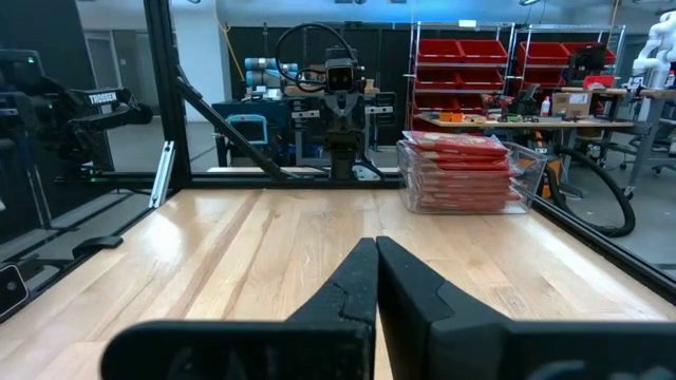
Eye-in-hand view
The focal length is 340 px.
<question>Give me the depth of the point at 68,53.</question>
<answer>250 cm.</answer>
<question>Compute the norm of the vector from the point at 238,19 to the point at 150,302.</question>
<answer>462 cm.</answer>
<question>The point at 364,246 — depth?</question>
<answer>10 cm.</answer>
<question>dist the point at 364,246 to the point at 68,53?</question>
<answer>331 cm.</answer>
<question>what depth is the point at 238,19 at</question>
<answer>425 cm.</answer>
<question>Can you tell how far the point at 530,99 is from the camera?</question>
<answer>328 cm.</answer>
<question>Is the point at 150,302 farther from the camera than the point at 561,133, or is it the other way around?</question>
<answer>The point at 561,133.</answer>
